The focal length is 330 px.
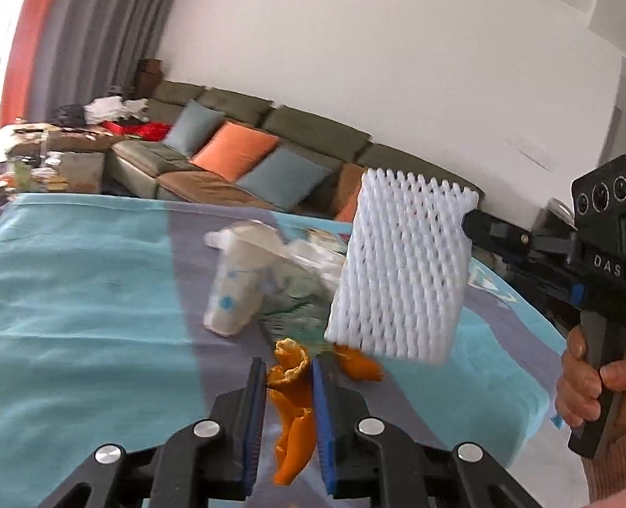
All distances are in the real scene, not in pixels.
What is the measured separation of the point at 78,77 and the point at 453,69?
353.0cm

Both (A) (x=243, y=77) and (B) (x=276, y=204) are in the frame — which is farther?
(A) (x=243, y=77)

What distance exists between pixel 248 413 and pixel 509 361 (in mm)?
466

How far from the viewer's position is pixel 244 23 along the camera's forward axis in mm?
2312

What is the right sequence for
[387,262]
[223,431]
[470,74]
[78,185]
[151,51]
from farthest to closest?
[151,51], [470,74], [78,185], [387,262], [223,431]

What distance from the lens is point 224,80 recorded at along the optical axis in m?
2.510

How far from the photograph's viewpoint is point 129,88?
290.5cm

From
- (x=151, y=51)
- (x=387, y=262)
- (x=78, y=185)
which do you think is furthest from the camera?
(x=151, y=51)

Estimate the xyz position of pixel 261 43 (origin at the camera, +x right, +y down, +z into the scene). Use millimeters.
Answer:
(-379, -1766, 2256)

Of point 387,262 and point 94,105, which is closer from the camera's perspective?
point 387,262

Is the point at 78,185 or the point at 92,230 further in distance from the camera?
the point at 78,185

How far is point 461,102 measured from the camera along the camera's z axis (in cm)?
163.3

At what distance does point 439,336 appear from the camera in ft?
0.684

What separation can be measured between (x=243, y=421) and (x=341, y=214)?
168.0 cm

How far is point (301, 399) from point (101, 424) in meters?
0.128

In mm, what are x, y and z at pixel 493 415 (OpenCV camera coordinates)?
(204, 171, 283)

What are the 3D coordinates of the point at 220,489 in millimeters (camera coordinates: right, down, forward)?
(-20, 53, 57)

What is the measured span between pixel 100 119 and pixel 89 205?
2.777 metres

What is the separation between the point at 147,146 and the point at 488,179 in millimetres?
2263

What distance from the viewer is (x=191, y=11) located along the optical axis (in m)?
2.611

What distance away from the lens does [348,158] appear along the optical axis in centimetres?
188.6

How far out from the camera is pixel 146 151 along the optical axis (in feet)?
6.361

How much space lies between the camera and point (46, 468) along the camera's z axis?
0.311 ft
